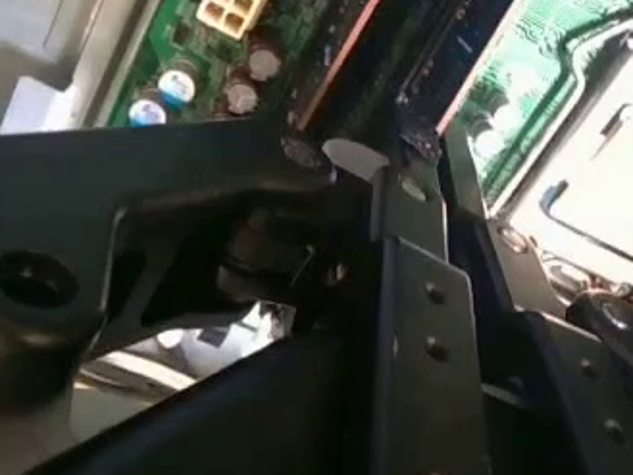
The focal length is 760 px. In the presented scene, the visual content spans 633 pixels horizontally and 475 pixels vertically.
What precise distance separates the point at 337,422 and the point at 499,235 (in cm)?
6.0

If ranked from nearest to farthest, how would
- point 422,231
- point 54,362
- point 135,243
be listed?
point 54,362, point 135,243, point 422,231

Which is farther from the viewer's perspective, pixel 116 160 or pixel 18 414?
pixel 116 160

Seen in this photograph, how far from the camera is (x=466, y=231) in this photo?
12.8 cm

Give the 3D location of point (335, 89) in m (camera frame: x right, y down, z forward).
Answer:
(0.004, -0.032, 0.163)

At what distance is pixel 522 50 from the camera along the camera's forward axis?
0.17 metres

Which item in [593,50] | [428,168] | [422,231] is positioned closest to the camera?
[422,231]

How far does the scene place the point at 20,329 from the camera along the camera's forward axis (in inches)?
2.66

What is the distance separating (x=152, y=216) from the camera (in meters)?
0.09

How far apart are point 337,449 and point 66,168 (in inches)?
1.69

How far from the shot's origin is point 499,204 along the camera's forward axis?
0.606 ft

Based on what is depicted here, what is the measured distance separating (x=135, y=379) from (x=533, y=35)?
0.14 meters

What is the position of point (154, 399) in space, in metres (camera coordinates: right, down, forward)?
(-0.045, 0.045, 0.223)

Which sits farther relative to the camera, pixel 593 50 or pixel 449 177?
pixel 593 50

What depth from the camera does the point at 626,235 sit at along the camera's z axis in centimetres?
18.7

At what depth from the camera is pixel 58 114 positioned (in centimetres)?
18.5

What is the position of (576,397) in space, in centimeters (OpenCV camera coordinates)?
(2.9, 1.8, 8.5)

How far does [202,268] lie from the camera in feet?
0.35

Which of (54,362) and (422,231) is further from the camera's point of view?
(422,231)

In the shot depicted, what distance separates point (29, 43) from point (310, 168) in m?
0.11

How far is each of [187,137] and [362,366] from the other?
4.2cm

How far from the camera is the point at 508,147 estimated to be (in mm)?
180

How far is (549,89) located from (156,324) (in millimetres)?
112
